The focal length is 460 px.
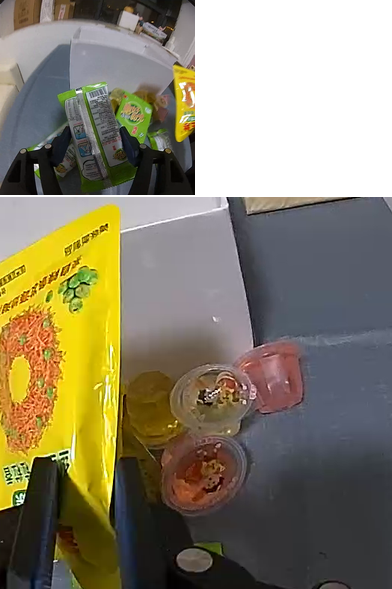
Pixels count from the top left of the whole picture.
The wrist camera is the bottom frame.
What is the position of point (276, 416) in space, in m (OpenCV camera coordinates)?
(0.049, 0.014, 0.275)

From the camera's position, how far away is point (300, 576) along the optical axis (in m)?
0.212

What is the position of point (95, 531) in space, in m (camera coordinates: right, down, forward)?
(-0.024, 0.036, 0.112)

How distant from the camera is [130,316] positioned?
0.827 ft

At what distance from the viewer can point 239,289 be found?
246 millimetres

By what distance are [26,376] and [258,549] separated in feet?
0.500

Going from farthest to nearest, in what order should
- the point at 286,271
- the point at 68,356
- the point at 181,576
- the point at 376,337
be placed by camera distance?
1. the point at 286,271
2. the point at 376,337
3. the point at 68,356
4. the point at 181,576

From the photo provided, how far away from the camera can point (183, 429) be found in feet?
0.832

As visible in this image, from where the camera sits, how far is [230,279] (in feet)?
0.788

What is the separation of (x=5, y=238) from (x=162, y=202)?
16.4cm

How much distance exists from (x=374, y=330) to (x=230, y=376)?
11.9 cm

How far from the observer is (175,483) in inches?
9.03

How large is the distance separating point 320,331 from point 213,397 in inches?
4.18

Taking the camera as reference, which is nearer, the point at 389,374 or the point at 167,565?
the point at 167,565

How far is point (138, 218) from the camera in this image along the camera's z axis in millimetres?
410

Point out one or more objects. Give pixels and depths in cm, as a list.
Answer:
- yellow snack pouch (49, 359): 12.6 cm
- open white box (174, 266): 23.0 cm
- blue-grey table (389, 435): 25.2 cm

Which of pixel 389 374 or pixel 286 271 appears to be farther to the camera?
pixel 286 271

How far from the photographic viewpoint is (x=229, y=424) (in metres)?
0.244
